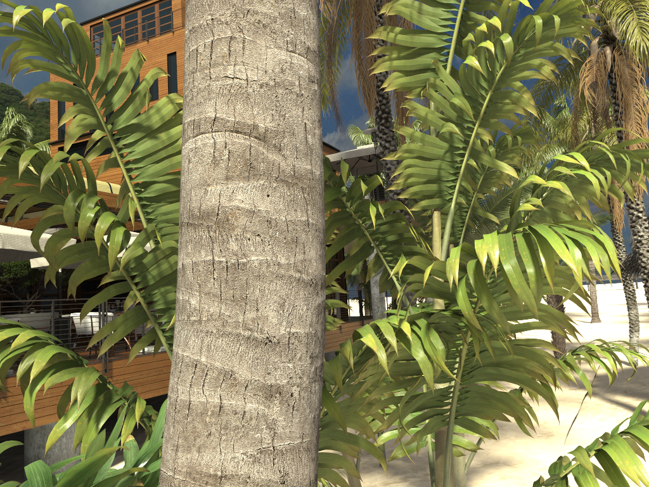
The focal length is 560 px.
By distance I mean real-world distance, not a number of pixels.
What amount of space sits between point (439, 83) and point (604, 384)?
1436 cm

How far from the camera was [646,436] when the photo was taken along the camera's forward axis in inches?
92.0

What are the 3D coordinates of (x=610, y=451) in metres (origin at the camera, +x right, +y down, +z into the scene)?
(1.19, 0.91, 2.34)

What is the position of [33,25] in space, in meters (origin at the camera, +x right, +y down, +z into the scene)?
(-1.33, -0.94, 2.56)

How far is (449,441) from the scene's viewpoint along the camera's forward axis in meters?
2.88

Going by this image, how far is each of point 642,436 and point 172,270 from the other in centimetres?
220

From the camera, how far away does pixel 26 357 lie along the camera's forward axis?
2476mm

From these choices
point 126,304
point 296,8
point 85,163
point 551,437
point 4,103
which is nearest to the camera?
point 296,8

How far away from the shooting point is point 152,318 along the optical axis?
2.80 m

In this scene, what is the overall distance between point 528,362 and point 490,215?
318cm

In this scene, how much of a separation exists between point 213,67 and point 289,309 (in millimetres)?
651

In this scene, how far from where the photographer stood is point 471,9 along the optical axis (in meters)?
3.41

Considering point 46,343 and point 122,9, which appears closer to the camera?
point 46,343

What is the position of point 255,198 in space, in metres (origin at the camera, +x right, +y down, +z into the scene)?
(-0.17, -0.08, 1.38)

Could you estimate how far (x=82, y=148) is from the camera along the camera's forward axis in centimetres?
2028

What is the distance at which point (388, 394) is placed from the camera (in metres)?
2.94

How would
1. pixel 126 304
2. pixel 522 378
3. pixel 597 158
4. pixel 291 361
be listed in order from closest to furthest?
pixel 291 361 < pixel 522 378 < pixel 126 304 < pixel 597 158

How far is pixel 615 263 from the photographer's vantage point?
5.69 ft

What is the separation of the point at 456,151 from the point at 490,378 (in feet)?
4.21

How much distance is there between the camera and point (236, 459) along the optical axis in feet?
4.28

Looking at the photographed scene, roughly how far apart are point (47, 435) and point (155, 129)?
7.50 metres

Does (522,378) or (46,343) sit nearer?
(46,343)

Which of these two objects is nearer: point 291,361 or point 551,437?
point 291,361
